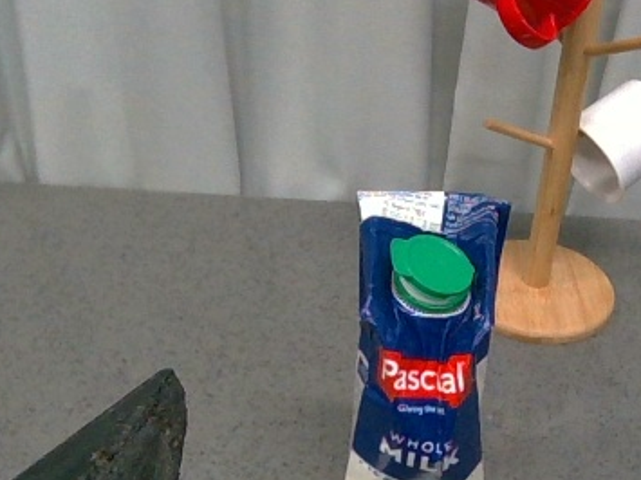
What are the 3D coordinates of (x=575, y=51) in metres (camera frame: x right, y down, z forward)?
(0.167, -0.124, 0.462)

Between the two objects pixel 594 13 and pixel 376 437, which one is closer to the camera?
pixel 376 437

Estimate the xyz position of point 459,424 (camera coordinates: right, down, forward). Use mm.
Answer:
(55, 73, 279)

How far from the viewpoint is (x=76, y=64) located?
2.259 ft

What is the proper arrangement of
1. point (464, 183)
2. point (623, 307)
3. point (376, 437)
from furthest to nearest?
point (464, 183) → point (623, 307) → point (376, 437)

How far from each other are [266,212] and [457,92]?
0.216 meters

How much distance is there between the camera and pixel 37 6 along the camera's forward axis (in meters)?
0.665

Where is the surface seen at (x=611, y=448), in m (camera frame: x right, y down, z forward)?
(0.187, 0.135, 0.442)

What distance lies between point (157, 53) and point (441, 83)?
254mm

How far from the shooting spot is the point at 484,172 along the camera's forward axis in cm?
67.4

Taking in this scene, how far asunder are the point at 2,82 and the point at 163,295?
0.290 metres

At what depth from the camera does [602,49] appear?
0.448 m

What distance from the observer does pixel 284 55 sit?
66.4cm

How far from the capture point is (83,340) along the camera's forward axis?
1.811ft

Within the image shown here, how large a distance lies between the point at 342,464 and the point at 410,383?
0.618 ft

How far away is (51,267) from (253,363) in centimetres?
21.8

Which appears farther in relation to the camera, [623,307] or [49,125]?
[49,125]

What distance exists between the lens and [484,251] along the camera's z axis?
285 millimetres

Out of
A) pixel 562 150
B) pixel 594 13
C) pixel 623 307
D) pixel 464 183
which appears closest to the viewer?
pixel 594 13

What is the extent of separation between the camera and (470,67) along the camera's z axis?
2.001 feet

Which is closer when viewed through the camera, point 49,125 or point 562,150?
point 562,150

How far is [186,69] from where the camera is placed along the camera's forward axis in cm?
67.3

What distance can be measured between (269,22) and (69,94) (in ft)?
0.664
